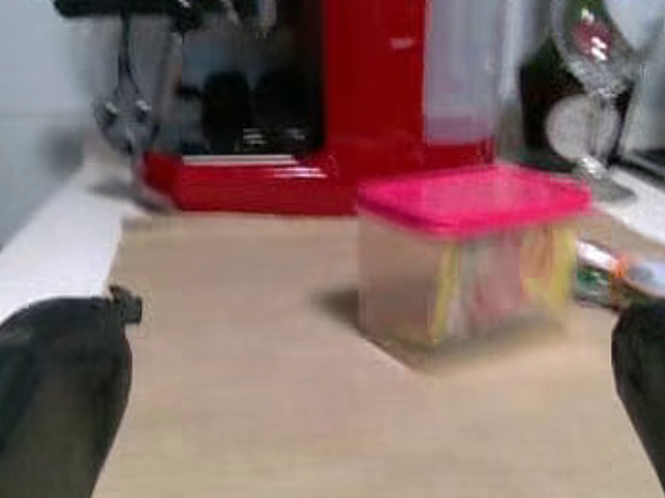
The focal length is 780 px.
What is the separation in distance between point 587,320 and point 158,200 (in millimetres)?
313

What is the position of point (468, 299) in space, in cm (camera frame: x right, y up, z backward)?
(5.5, -2.1, -31.9)

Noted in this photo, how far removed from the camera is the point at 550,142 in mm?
649

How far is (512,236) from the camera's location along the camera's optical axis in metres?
0.318

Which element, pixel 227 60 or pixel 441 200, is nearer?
pixel 441 200

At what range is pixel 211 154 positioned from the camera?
545 millimetres

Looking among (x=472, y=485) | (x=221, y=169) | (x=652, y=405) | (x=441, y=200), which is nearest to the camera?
(x=652, y=405)

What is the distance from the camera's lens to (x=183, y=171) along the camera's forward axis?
52.0 cm

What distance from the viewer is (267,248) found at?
0.467m

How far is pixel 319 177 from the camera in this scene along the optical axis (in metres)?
0.521

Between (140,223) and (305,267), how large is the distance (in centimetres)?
14.5

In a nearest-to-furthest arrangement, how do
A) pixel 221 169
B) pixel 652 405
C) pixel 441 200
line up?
pixel 652 405 < pixel 441 200 < pixel 221 169

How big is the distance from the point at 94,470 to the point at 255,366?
0.231m

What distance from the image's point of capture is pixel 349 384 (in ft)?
1.007

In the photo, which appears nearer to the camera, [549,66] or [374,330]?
[374,330]

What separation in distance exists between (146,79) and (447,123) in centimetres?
21.7

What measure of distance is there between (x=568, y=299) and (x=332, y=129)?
8.89 inches

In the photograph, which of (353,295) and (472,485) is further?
(353,295)

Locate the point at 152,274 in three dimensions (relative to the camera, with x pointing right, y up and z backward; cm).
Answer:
(-10.0, -1.5, -43.0)

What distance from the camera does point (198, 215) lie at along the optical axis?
0.525 m

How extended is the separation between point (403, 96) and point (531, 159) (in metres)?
0.206

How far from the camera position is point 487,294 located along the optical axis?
1.058 ft

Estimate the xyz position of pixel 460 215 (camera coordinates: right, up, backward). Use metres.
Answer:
(0.050, 0.013, -0.309)
